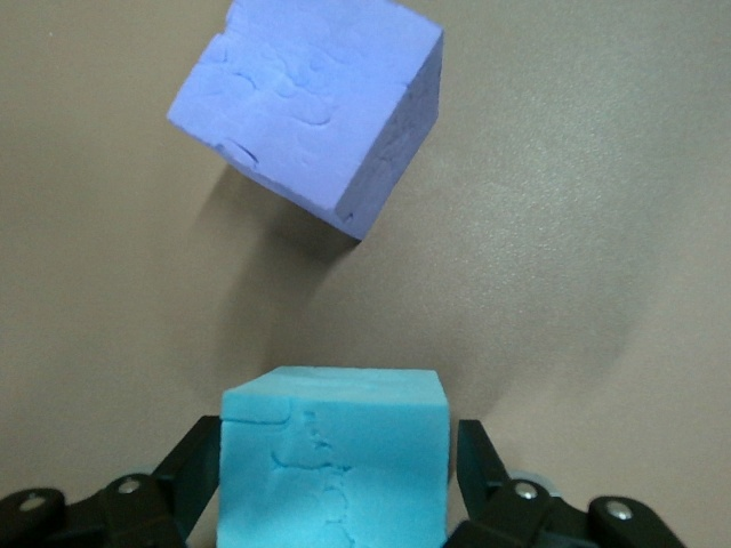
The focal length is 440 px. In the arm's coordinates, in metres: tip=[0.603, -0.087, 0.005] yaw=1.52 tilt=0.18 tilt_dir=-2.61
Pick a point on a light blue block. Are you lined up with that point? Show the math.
Light blue block: pixel (336, 453)
Spot straight below the gripper: (341, 446)
Gap right in the picture ~ 0.007 m
Gap up in the picture ~ 0.013 m
Picture right, in the arm's axes = (cos(yaw), sin(yaw)) = (cos(1.52), sin(1.52)) = (0.051, 0.999)
Picture up, in the arm's axes = (-sin(yaw), cos(yaw)) = (-0.999, 0.051)
Move = gap right * picture right + gap up * picture up = 0.007 * (0.051, 0.999) + 0.013 * (-0.999, 0.051) = (-0.013, 0.008) m
Goal = tip + move = (0.603, -0.087) + (-0.013, 0.008) = (0.590, -0.079) m
Distance to move = sqrt((-0.013)**2 + 0.008**2) = 0.015 m
Lined up (within 0.02 m)? 0.015 < 0.02, so yes
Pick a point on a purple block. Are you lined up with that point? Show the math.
Purple block: pixel (313, 94)
Spot straight below the gripper: (341, 446)
Gap right in the picture ~ 0.002 m
Gap up in the picture ~ 0.111 m
Picture right, in the arm's axes = (cos(yaw), sin(yaw)) = (cos(1.52), sin(1.52)) = (0.051, 0.999)
Picture up, in the arm's axes = (-sin(yaw), cos(yaw)) = (-0.999, 0.051)
Move = gap right * picture right + gap up * picture up = 0.002 * (0.051, 0.999) + 0.111 * (-0.999, 0.051) = (-0.111, 0.008) m
Goal = tip + move = (0.603, -0.087) + (-0.111, 0.008) = (0.492, -0.079) m
Distance to move = sqrt((-0.111)**2 + 0.008**2) = 0.111 m
Lined up (within 0.02 m)? 0.111 >= 0.02, so no
